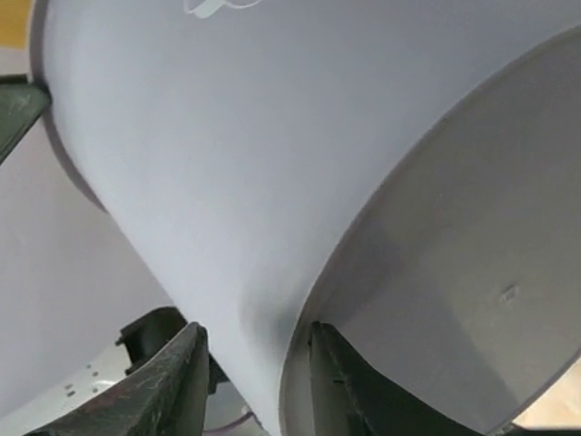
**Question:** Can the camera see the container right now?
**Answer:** yes

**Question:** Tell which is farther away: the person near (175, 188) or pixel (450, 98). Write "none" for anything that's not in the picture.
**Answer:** none

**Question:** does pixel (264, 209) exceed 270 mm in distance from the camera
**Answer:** no

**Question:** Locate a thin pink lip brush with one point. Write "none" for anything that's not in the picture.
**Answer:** none

